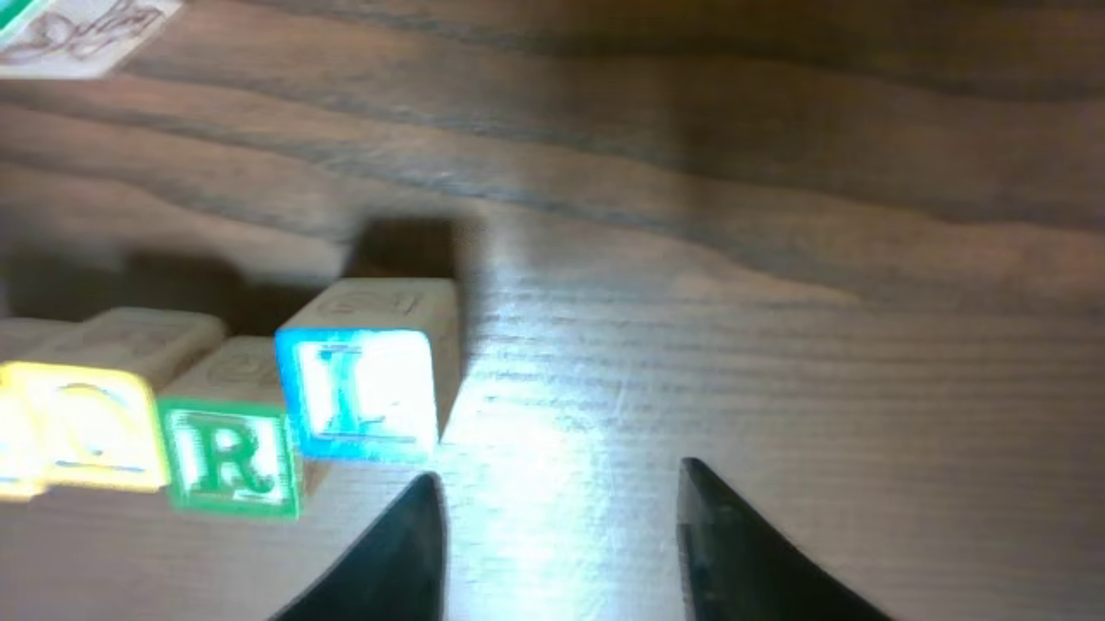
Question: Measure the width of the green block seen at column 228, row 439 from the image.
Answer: Roughly 2.9 centimeters

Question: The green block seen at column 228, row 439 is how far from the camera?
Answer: Roughly 11.8 centimeters

